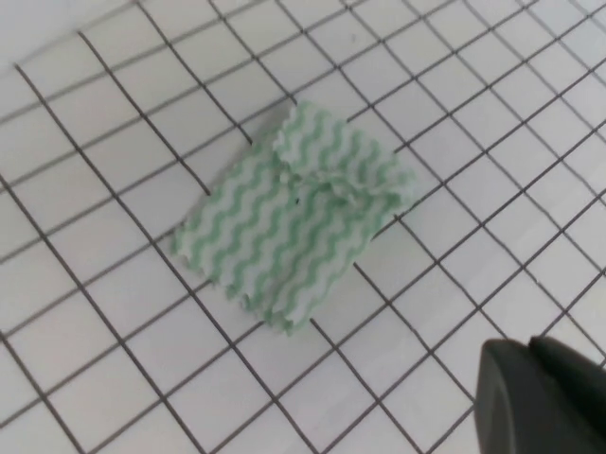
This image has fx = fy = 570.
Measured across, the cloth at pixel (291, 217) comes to 10.1 cm.
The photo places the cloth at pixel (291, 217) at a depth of 37.3 cm.
